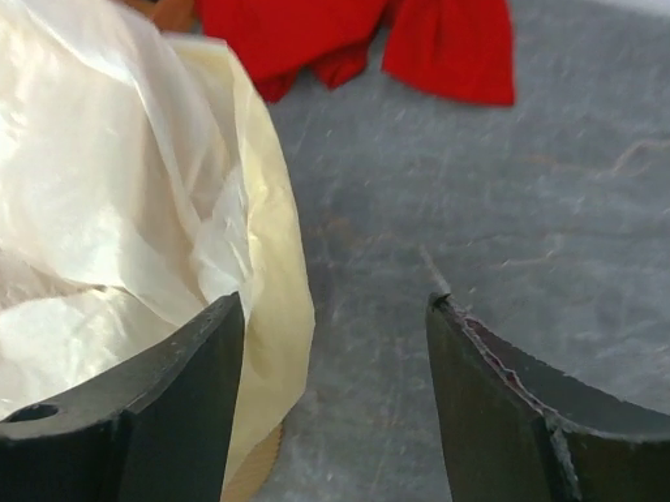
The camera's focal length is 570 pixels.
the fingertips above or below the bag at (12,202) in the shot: Below.
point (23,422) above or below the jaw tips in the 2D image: Below.
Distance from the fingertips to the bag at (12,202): 12.0 cm.
